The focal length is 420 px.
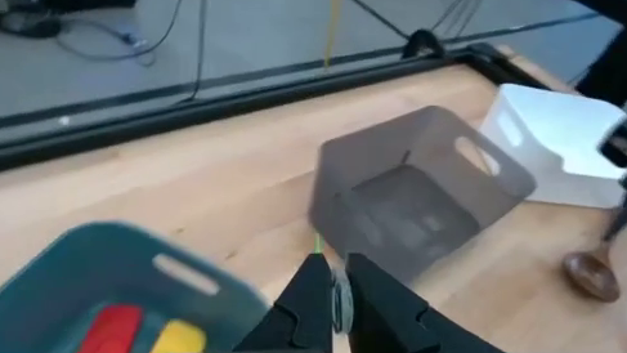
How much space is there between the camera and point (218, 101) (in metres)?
0.47

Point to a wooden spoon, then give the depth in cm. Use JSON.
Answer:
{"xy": [590, 273], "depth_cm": 45.5}

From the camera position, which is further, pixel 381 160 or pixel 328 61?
pixel 328 61

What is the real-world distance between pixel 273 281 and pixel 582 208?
45.4 cm

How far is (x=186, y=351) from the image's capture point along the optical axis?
0.913 ft

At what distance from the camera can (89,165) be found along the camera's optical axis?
1.223ft

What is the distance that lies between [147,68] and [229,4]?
85.9 centimetres

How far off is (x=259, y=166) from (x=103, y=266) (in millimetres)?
199

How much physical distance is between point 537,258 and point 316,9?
2607mm

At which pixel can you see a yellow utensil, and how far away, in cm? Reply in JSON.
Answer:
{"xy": [178, 338], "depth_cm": 28.3}

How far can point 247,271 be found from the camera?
350 mm

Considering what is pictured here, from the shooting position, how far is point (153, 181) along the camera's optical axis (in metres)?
0.38

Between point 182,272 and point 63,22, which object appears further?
point 63,22

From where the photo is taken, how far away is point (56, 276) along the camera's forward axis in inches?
9.45

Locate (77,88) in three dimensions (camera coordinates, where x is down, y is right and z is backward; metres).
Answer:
(-0.358, -0.957, -1.665)

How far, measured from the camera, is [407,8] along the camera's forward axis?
10.744 ft

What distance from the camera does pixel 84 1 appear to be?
2076 mm

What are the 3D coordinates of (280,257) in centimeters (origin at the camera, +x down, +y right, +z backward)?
(7.2, -3.0, -36.9)

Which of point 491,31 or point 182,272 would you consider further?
point 491,31
